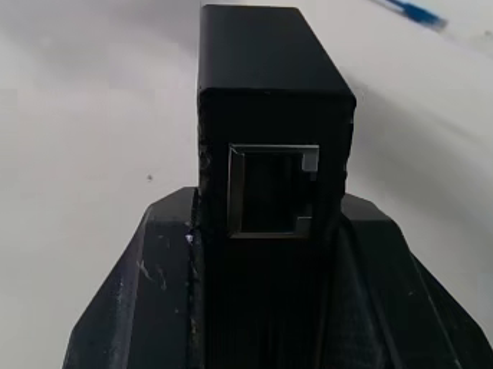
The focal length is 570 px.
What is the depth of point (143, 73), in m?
0.291
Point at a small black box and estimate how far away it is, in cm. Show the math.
Pixel: (276, 104)
Edge pixels: (197, 209), (338, 211)
Size in pixels = √((338 - 197)² + (211 - 209)²) = 141 px
Actual size ≈ 1.9 cm
Depth = focal length · actual size / size in pixels = 570 · 1.9 / 141 = 7.7 cm
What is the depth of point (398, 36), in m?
0.437
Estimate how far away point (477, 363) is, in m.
0.062
